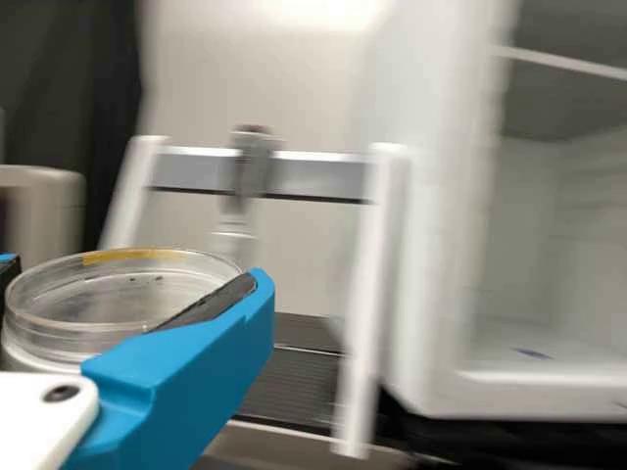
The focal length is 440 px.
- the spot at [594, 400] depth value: 29.3 cm
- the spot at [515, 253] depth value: 57.4 cm
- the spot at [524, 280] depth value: 57.2 cm
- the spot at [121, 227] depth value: 45.0 cm
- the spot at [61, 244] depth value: 41.6 cm
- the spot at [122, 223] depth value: 45.1 cm
